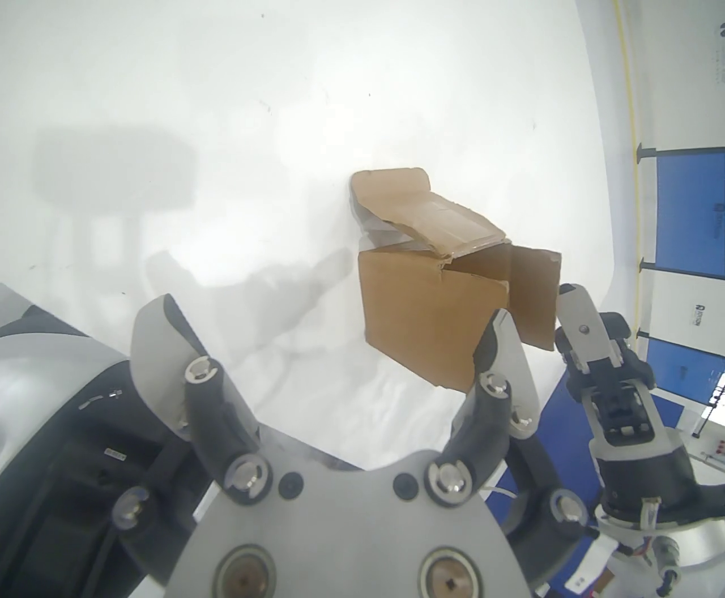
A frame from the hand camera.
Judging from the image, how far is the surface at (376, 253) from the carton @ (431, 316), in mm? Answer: ~60 mm.
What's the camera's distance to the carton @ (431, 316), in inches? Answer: ~6.8 in.
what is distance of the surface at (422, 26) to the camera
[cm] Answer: ~19.6 cm.
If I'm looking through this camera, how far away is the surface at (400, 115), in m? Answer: ~0.206 m.
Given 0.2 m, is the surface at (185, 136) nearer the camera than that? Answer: Yes.
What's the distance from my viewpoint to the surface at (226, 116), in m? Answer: ~0.148 m.
